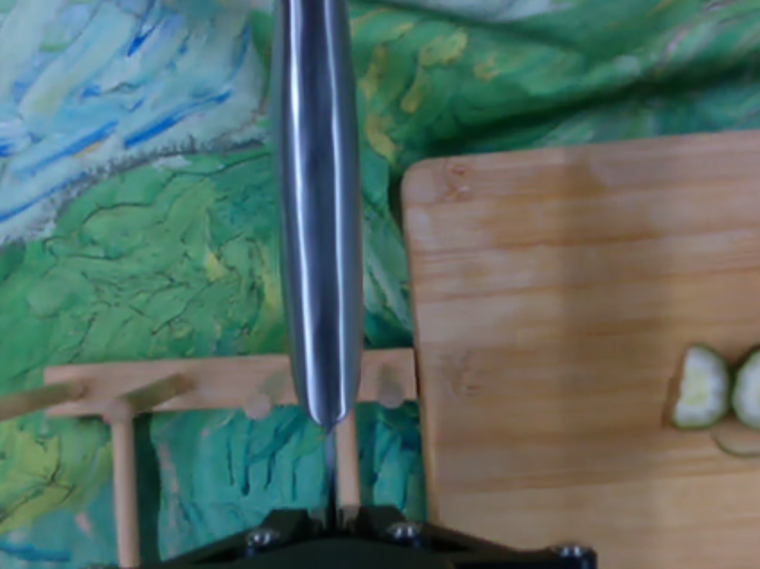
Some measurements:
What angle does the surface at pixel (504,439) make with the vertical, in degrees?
Approximately 90°.
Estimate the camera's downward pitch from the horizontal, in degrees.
Approximately 88°.
